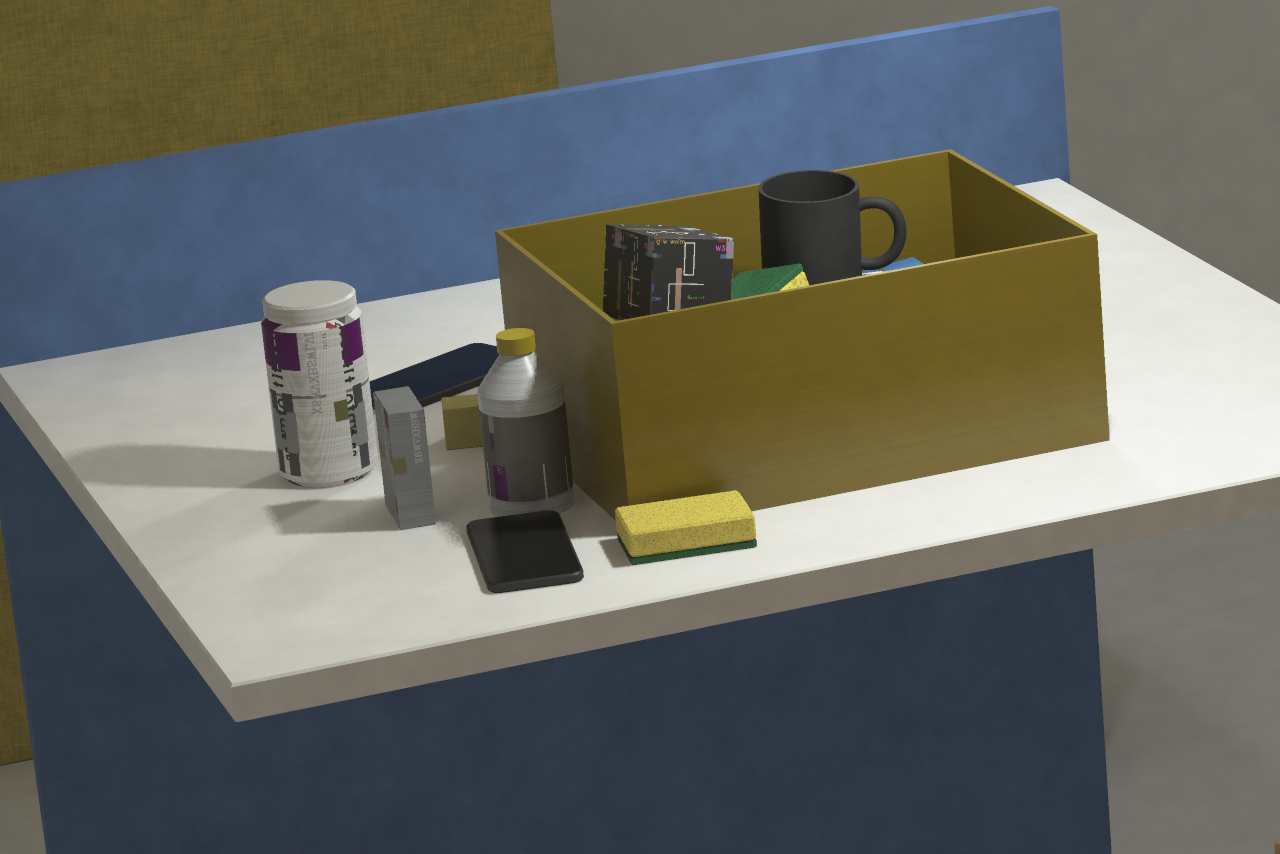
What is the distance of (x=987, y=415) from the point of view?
147.81 inches

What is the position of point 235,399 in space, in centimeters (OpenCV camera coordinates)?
(-34.4, -2.3, 409.7)

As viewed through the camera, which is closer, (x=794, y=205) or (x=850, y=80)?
(x=794, y=205)

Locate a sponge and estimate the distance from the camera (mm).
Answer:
(685, 527), 3617 mm

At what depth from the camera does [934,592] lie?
460.3cm

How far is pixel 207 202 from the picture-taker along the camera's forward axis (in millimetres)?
4263

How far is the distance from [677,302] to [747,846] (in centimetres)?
105.8

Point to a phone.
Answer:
(524, 551)

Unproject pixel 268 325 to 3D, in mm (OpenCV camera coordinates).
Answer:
(-296, -81, 3829)

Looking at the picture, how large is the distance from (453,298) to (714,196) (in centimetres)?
44.3

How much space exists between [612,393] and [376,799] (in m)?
0.922

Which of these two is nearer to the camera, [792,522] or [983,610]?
[792,522]

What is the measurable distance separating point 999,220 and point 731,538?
45.0cm

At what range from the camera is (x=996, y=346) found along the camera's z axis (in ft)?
12.272

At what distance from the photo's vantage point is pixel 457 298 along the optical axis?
14.182 ft

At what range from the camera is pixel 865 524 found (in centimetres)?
366.0

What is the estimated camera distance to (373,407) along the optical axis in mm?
4035

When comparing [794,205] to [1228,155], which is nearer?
[794,205]

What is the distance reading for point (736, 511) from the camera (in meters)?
3.635
